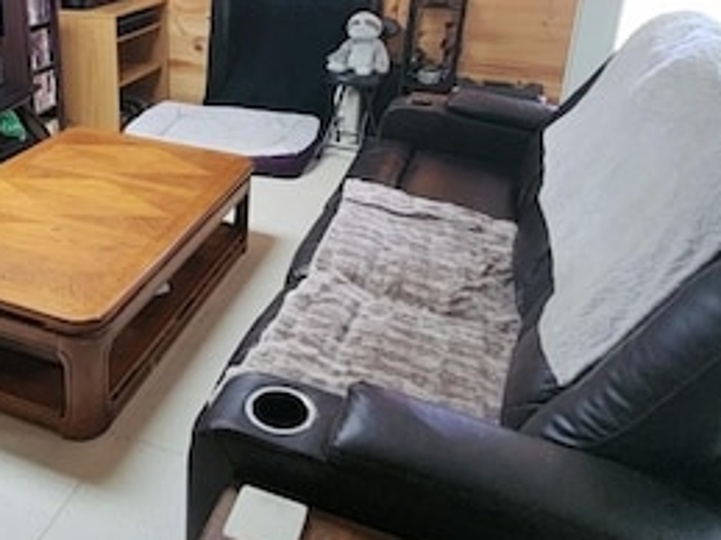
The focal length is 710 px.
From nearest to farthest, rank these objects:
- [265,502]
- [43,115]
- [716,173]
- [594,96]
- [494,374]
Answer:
[265,502]
[716,173]
[494,374]
[594,96]
[43,115]

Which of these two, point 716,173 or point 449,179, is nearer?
point 716,173

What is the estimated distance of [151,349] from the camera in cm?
213

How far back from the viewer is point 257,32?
13.3 ft

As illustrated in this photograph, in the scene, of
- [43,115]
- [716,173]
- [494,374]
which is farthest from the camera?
[43,115]

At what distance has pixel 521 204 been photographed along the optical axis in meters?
2.52

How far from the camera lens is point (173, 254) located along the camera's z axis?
2.03m

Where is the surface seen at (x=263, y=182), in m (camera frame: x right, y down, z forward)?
(-0.51, -0.45, 3.53)

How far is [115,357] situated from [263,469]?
1.00 meters

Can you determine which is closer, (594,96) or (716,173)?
(716,173)

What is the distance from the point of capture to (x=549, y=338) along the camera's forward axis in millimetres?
1551

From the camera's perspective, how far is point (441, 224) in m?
2.32

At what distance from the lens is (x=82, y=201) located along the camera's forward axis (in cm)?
217

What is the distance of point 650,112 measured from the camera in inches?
73.7

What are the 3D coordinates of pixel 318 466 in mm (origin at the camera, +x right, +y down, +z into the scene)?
(-84, 292, 1188)

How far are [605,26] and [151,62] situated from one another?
247 cm

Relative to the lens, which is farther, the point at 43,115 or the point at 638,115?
the point at 43,115

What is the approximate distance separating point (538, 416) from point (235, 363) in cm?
61

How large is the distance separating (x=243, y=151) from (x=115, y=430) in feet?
6.47

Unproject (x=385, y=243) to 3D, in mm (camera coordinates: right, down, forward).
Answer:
(43, -92, 2140)

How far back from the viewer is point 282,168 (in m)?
3.57

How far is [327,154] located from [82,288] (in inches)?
94.3

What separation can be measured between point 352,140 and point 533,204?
1898 millimetres
